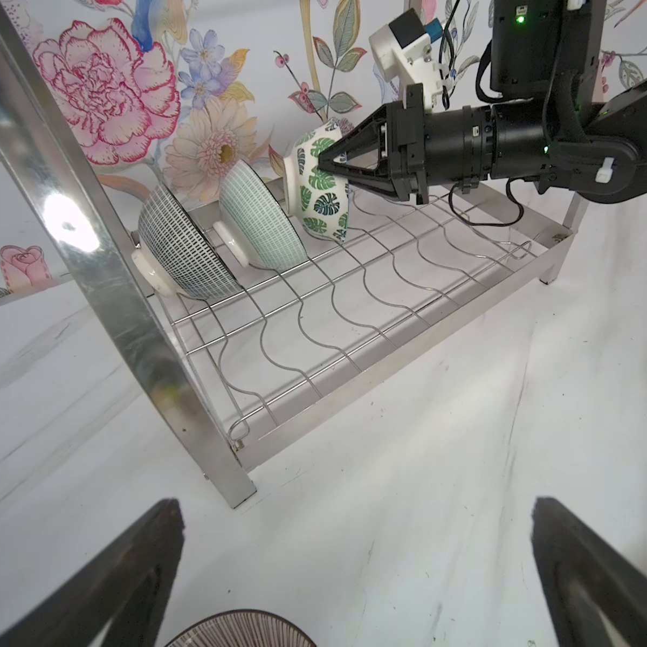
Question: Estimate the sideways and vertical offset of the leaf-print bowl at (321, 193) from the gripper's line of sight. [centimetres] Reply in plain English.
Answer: Correction is 3.1 cm left and 2.7 cm up.

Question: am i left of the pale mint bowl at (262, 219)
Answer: no

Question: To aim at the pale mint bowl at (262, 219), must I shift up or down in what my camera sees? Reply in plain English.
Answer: Up from the camera's view.

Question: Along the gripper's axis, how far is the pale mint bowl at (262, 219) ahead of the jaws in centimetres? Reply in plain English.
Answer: Approx. 26.8 cm.

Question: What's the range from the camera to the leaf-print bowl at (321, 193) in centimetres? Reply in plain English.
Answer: Looks like 35.6 cm.

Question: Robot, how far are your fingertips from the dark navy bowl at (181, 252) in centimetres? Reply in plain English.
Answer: The gap is 26.9 cm.

